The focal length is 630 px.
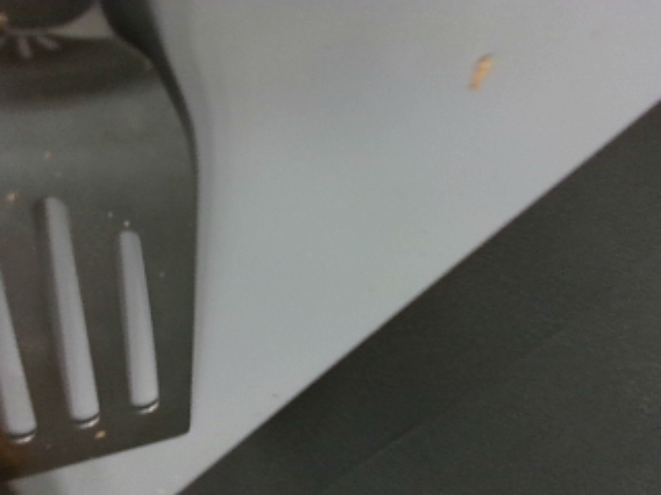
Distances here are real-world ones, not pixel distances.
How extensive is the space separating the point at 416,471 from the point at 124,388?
19.8 centimetres

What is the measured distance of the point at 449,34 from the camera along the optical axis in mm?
107

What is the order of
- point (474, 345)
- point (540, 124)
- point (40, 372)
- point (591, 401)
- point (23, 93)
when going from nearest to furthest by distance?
point (23, 93)
point (40, 372)
point (540, 124)
point (591, 401)
point (474, 345)

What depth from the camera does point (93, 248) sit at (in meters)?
0.089

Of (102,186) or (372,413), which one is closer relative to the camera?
(102,186)

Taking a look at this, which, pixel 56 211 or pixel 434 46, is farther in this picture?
pixel 434 46

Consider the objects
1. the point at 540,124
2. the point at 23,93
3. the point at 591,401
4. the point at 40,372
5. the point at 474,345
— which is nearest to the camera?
the point at 23,93

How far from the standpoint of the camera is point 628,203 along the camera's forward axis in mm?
298

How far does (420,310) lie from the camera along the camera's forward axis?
1.067ft

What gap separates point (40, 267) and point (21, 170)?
0.053 feet

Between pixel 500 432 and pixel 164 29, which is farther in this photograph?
pixel 500 432

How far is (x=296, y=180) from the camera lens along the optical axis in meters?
0.113

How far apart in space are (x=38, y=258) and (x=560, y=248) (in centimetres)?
26.3

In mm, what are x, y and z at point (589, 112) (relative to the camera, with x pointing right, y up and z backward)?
(52, 28, -132)

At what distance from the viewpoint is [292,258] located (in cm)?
12.5

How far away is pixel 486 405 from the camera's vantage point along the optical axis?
28.3 cm

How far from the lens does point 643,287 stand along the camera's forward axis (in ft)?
0.901

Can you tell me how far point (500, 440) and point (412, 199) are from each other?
181 mm

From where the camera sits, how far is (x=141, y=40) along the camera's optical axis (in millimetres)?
87

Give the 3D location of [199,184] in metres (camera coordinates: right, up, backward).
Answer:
(-0.023, 0.010, -0.105)

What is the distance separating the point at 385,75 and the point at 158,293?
2.06 inches

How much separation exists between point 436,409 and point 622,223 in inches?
4.79

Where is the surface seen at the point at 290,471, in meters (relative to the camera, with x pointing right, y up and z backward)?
(-0.025, -0.112, -0.315)
